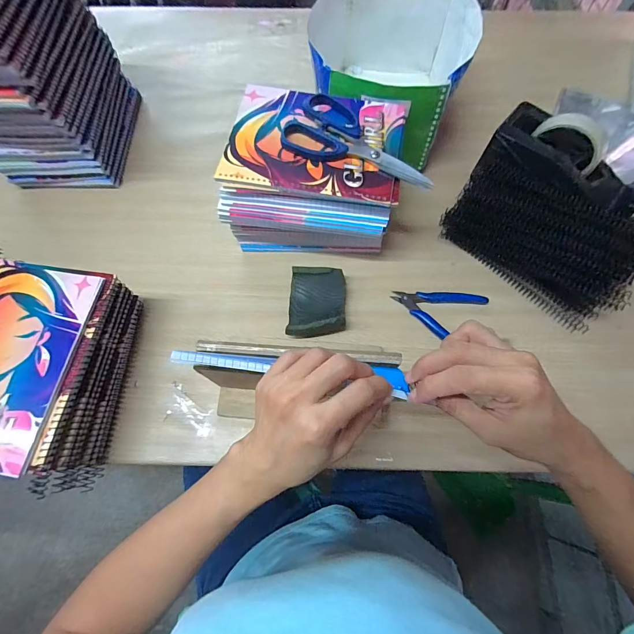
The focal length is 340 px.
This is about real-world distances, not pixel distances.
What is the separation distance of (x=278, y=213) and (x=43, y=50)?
1.106ft

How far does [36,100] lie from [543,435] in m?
0.610

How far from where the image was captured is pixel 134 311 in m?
0.434

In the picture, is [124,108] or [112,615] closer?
[112,615]

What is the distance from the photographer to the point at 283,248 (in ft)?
1.606

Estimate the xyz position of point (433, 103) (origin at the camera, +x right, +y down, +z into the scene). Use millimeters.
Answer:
(148, -272, 435)

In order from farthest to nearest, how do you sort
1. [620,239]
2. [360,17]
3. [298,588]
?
[360,17] → [620,239] → [298,588]

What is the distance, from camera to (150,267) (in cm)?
47.7

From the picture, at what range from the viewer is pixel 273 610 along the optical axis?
0.690 ft

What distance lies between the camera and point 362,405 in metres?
0.229

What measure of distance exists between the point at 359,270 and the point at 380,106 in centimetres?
20.1

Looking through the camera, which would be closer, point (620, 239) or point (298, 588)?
point (298, 588)

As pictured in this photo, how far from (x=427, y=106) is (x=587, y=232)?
258mm

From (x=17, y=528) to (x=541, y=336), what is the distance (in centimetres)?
173.8

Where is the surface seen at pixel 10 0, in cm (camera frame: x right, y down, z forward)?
(-31.9, -32.8, 35.5)

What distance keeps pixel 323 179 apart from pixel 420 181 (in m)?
0.106

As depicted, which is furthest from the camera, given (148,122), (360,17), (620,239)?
(148,122)

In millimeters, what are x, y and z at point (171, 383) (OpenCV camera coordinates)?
(-182, 83, 426)

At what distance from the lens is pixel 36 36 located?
0.390m

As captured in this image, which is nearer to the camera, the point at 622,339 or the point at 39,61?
the point at 39,61

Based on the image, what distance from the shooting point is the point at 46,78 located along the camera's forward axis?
0.408 meters

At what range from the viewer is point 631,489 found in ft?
0.800

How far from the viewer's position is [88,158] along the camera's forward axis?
491 mm
